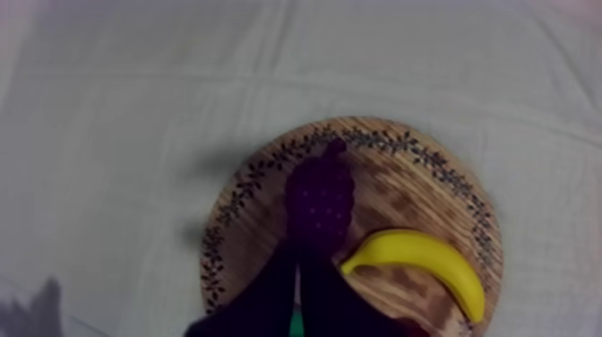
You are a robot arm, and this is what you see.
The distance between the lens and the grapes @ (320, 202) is 29.7 cm.
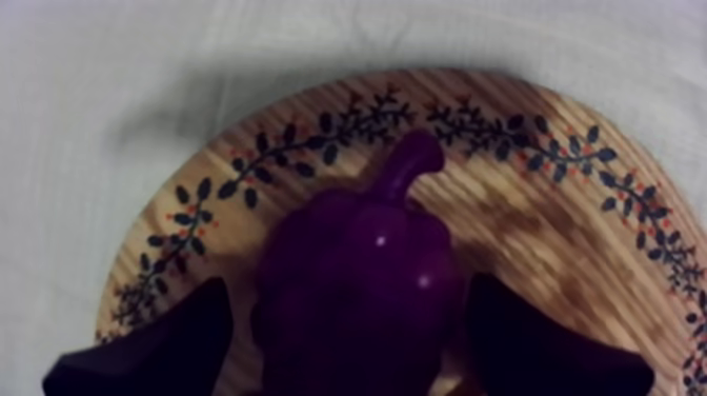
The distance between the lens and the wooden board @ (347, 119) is 14.3 cm.
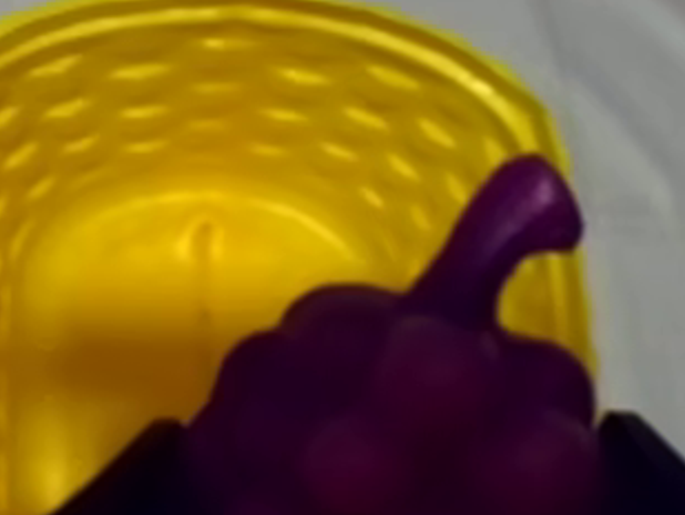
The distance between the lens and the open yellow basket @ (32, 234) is 28.1 cm.
